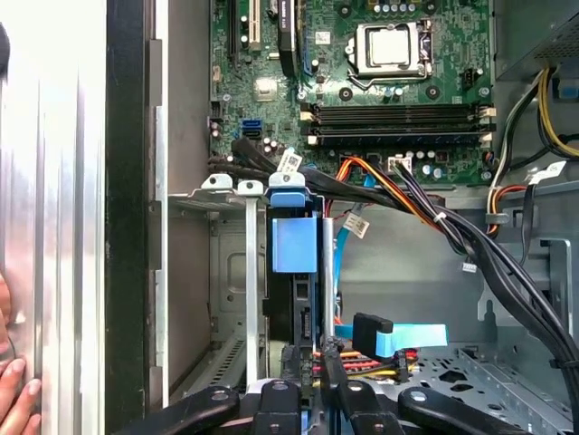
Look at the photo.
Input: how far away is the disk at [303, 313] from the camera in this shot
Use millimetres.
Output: 177 millimetres.
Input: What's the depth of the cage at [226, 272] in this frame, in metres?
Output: 0.328 metres.
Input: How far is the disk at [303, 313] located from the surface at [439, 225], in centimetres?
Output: 13.2 centimetres.
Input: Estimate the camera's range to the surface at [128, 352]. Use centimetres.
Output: 15.8 centimetres.
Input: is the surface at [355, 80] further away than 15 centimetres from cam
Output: Yes.
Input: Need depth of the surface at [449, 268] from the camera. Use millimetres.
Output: 323 millimetres.
